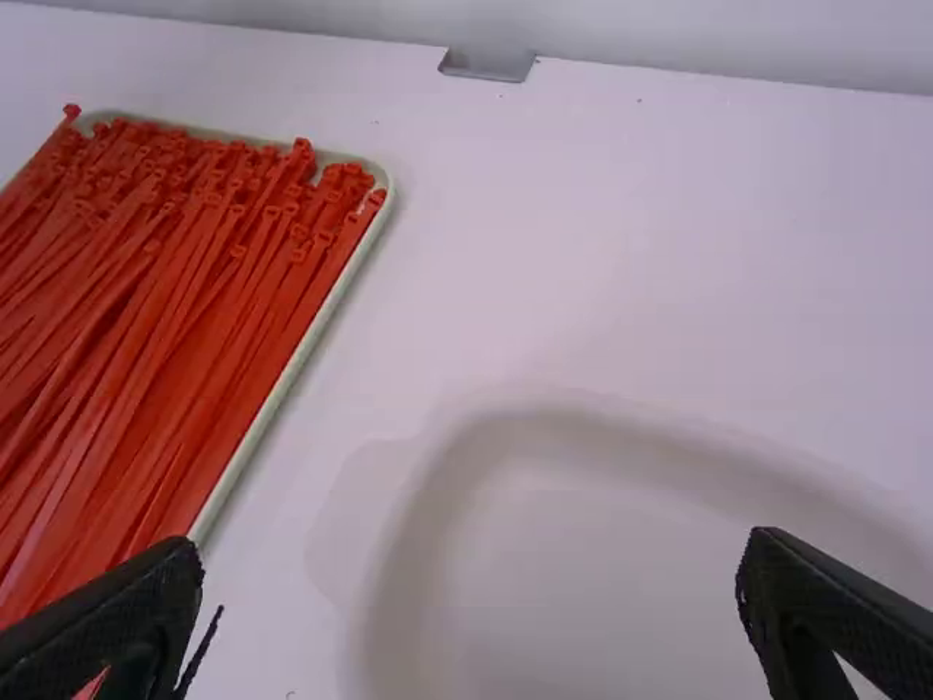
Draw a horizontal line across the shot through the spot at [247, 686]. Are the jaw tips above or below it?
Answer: Above.
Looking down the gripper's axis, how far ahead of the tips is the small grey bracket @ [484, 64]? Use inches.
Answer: Approx. 15.1 in.
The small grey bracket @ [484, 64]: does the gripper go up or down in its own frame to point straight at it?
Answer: Up.
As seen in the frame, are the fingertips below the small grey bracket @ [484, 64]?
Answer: Yes.
